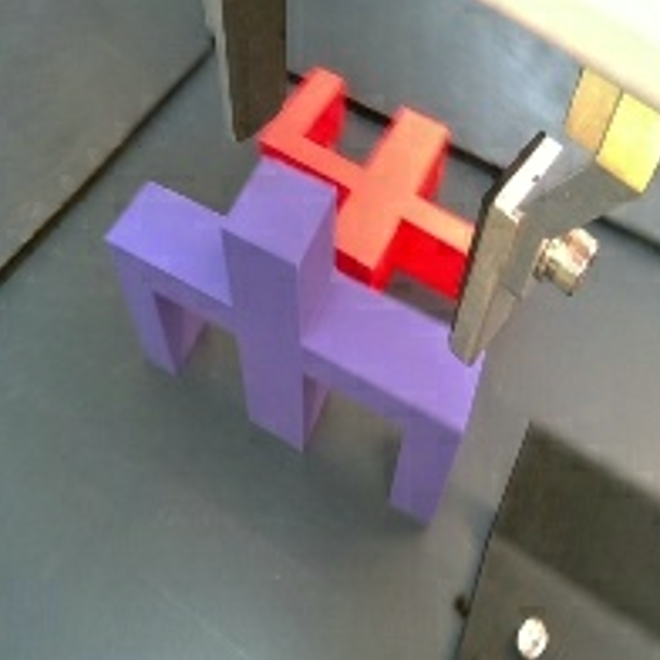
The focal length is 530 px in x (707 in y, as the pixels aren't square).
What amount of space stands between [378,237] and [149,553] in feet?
0.515

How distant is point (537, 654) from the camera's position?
7.93 inches

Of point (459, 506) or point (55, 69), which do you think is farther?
point (55, 69)

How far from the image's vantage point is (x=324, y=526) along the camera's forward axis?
23.5 centimetres

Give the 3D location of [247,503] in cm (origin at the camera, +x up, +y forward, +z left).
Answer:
(-5.9, 23.8, 3.7)

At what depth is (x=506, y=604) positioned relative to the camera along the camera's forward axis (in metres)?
0.216

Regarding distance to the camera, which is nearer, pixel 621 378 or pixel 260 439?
pixel 260 439

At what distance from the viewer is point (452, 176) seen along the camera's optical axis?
1.115 ft

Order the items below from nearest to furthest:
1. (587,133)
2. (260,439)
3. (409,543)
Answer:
(587,133) → (409,543) → (260,439)

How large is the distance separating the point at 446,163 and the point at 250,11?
214 millimetres

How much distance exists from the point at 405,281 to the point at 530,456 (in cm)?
10.9

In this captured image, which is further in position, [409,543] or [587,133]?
[409,543]

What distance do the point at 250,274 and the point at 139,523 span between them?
4.26 inches

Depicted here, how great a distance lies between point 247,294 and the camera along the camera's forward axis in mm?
194

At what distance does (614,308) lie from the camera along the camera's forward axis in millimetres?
295

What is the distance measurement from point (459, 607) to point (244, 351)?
12.0 cm

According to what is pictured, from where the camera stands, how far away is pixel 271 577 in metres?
0.224

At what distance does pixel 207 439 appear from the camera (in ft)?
0.828

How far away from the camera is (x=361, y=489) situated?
0.798ft

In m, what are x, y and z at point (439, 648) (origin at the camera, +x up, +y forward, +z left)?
(-0.096, 0.213, -0.044)

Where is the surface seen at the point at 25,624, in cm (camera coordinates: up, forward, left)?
(-9.0, 21.2, 12.4)

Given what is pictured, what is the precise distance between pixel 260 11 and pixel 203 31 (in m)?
0.260

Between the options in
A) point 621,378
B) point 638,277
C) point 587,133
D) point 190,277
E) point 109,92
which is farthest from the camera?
point 109,92
